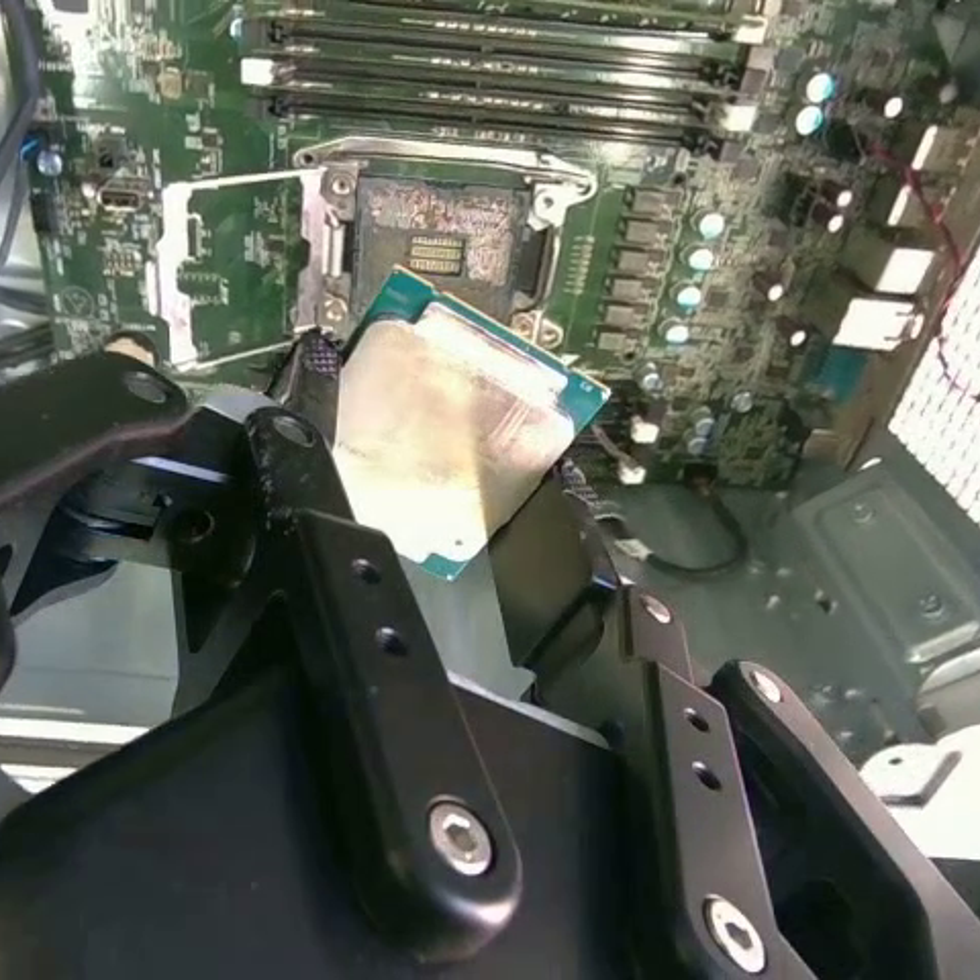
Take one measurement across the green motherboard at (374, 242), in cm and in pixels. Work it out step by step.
Actual span ~ 30.4 cm
Edge pixels: (41, 242), (934, 242)
Apparent span = 934 - 41 = 893 px
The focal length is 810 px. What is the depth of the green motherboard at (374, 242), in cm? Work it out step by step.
Distance = focal length * actual span / apparent span = 810 * 30.4 / 893 = 27.6 cm
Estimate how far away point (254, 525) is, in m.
0.10
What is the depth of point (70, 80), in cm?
26.0
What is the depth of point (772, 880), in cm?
9.5
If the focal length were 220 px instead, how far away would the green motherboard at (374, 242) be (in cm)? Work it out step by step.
Distance = focal length * actual span / apparent span = 220 * 30.4 / 893 = 7.5 cm
